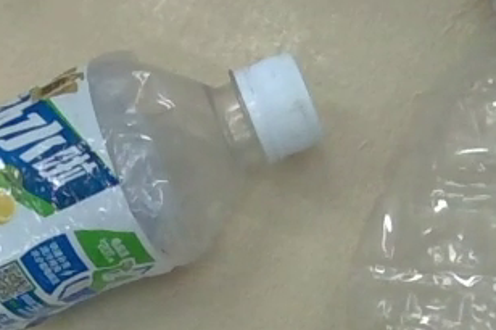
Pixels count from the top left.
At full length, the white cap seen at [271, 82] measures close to 0.029 m.
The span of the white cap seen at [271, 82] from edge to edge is 0.018 m.
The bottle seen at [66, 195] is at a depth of 0.197 m.
